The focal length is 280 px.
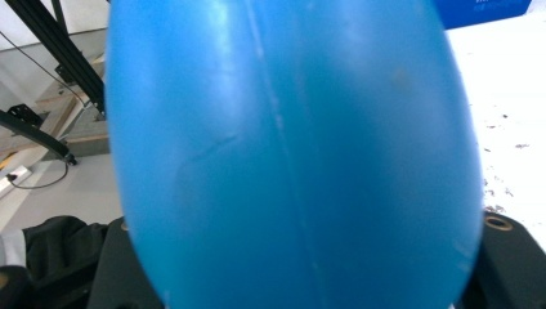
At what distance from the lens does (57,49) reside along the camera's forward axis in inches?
53.16

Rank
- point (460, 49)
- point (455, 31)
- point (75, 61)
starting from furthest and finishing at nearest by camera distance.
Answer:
point (75, 61), point (455, 31), point (460, 49)

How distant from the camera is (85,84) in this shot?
1492 mm

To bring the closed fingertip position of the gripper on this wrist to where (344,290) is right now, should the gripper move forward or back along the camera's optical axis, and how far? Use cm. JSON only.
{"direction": "back", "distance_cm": 6.7}

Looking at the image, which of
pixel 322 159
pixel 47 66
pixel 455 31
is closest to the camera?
pixel 322 159

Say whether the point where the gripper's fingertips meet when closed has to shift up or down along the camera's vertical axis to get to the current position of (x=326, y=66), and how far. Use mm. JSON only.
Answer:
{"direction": "up", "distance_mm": 21}

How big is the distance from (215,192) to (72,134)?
1.907 m

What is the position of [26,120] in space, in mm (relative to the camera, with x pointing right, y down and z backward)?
(-1508, -214, -1704)

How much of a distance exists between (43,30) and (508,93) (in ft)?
5.642

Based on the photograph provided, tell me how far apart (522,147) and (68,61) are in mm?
1762

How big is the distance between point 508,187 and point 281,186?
0.205m

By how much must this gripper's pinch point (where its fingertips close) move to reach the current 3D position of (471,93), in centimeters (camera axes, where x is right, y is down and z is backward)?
(16.5, -6.2, -12.8)

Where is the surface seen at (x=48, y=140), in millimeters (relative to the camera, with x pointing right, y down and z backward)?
(-1057, -67, -1311)

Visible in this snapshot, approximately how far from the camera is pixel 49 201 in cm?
127.4

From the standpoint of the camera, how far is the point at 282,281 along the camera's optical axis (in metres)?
0.044

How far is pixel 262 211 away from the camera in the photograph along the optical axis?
0.141 feet

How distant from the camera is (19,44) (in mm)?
2738

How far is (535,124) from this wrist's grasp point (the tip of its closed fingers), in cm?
21.2

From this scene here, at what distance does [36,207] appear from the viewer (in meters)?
1.262

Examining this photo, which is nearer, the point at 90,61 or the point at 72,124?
the point at 72,124

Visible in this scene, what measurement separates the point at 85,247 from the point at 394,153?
400 millimetres

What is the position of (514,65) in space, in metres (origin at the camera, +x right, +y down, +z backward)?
(0.221, -0.082, -0.253)

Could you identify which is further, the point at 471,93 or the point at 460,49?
the point at 460,49

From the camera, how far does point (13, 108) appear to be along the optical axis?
168.6 centimetres

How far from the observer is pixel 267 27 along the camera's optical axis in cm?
4.2

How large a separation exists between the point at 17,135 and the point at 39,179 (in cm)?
60.7

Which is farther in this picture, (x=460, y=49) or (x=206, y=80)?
(x=460, y=49)
